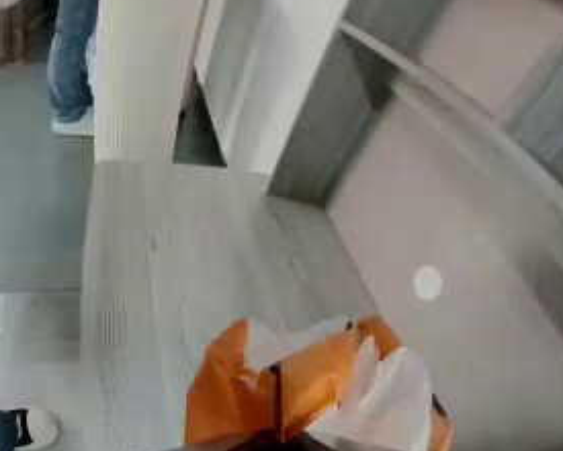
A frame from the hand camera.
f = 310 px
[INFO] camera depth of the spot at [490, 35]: 0.350 meters.
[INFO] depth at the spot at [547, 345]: 0.257 meters.
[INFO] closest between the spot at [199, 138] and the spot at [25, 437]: The spot at [25, 437].
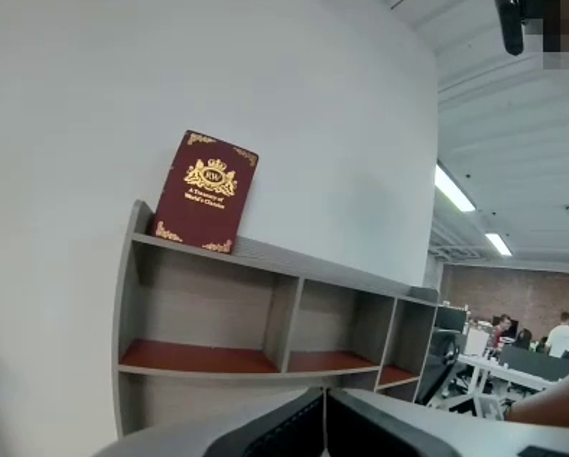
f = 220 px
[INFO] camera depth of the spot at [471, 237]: 3.415 meters.
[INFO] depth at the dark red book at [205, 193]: 0.432 meters.
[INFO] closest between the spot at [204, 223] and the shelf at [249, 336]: The spot at [204, 223].
